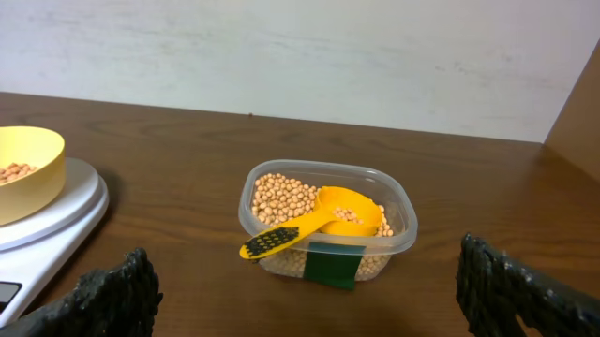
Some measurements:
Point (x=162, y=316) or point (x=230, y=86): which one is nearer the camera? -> point (x=162, y=316)
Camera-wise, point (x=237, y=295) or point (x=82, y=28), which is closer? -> point (x=237, y=295)
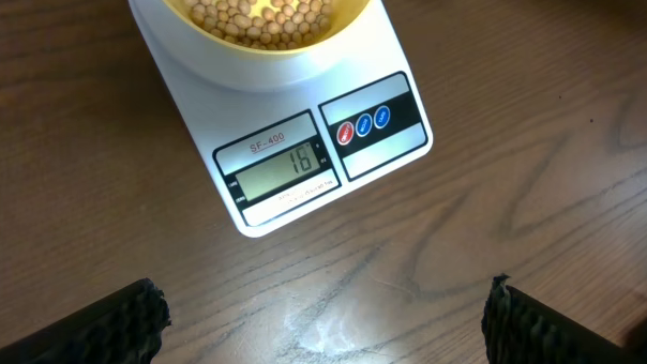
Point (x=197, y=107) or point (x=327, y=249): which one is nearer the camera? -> point (x=197, y=107)
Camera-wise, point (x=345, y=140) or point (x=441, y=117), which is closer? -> point (x=345, y=140)
